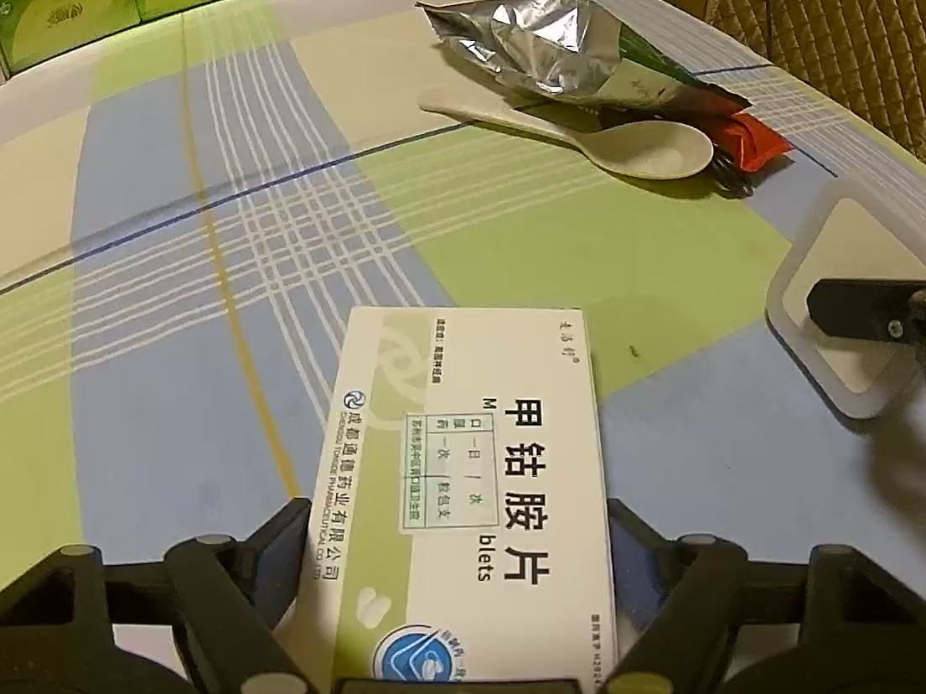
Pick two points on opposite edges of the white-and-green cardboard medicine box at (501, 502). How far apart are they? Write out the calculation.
Actual size ≈ 6.8 cm
Endpoints: (312, 499), (605, 504)
Apparent size = √((605 − 312)² + (504 − 499)²) = 293 px
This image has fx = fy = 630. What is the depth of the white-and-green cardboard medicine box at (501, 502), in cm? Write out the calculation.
Depth = focal length × actual size ÷ apparent size = 630 × 6.8 ÷ 293 = 14.6 cm
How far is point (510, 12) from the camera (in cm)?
30.2
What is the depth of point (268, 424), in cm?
19.0
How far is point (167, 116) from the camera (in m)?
0.32
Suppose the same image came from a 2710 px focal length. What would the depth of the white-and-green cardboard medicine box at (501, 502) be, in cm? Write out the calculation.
Depth = focal length × actual size ÷ apparent size = 2710 × 6.8 ÷ 293 = 62.9 cm
